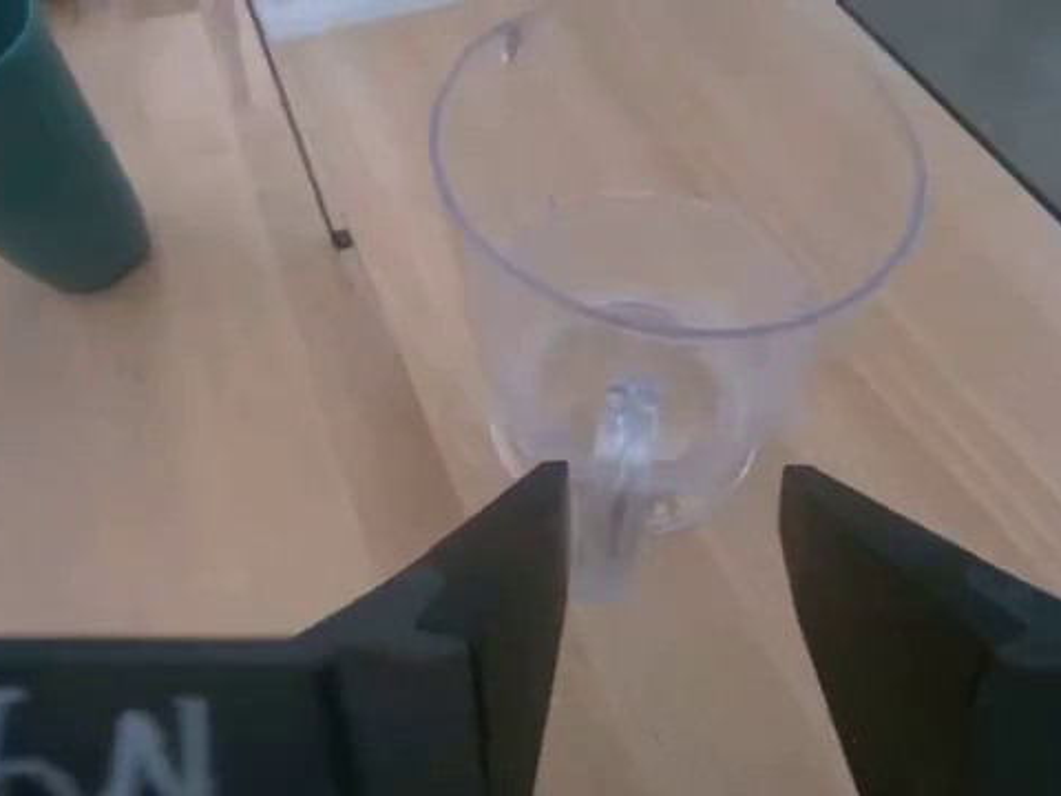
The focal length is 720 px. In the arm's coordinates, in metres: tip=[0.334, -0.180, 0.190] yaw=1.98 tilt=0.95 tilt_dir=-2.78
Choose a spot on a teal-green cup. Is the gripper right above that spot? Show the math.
Teal-green cup: pixel (9, 164)
Going straight down, the gripper lands at: (636, 631)
Error right in the picture ≈ -0.242 m
Error up in the picture ≈ 0.192 m
Picture right, in the arm's axes = (cos(yaw), sin(yaw)) = (cos(1.98), sin(1.98)) = (-0.398, 0.917)
Picture up, in the arm's axes = (-sin(yaw), cos(yaw)) = (-0.917, -0.398)
Move = error right * picture right + error up * picture up = -0.242 * (-0.398, 0.917) + 0.192 * (-0.917, -0.398) = (-0.080, -0.298) m
Target = tip + move = (0.334, -0.180) + (-0.080, -0.298) = (0.254, -0.478) m
Length of the move = sqrt((-0.080)^2 + (-0.298)^2) = 0.309 m
Lined up (within 0.02 m)? 0.309 >= 0.02, so no
